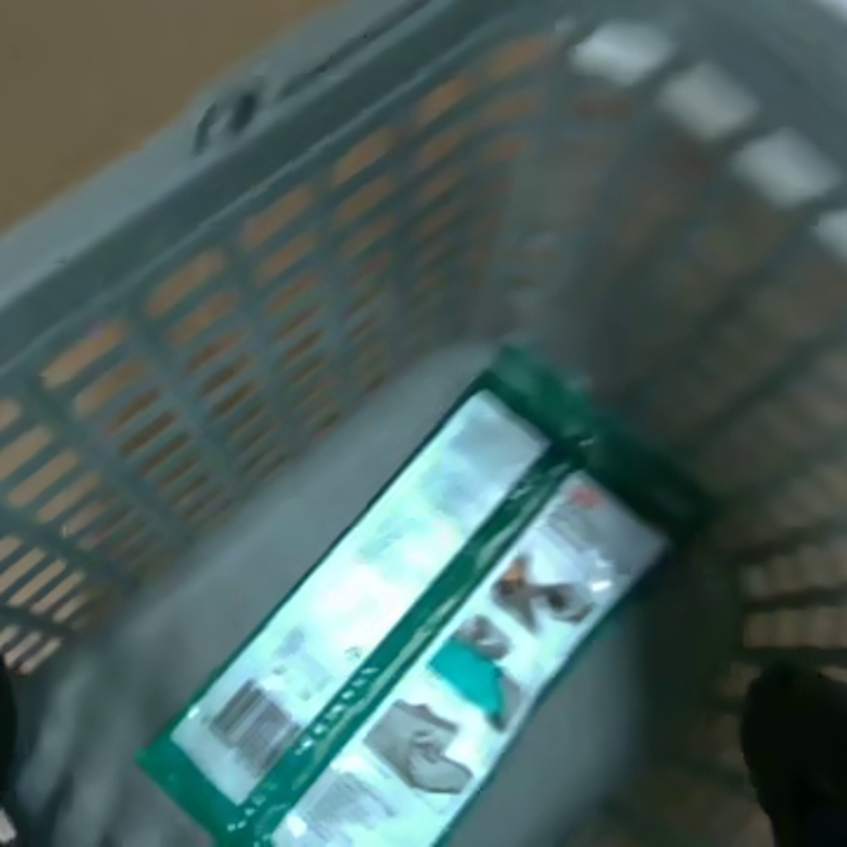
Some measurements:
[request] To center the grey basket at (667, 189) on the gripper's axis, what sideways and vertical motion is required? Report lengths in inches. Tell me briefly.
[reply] Go 4.4 in right and 1.0 in up.
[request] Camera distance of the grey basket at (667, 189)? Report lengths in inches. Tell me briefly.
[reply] Estimated at 11.4 in.
